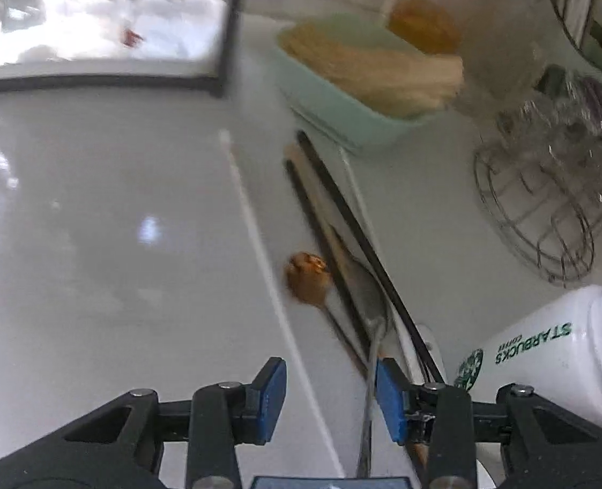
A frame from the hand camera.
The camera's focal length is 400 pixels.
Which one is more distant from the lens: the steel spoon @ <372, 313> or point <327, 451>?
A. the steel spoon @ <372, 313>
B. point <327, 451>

A.

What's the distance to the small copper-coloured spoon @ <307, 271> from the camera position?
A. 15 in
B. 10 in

B.

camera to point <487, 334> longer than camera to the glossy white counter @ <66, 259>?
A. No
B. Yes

B.

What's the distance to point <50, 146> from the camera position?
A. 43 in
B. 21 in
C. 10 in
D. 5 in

C.

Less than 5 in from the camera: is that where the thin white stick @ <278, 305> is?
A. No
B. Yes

A.

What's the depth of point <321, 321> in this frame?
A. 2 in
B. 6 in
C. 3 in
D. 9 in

D.

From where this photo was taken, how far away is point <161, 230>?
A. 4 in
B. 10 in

B.

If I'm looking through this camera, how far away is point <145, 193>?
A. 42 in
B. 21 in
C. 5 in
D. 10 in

D.

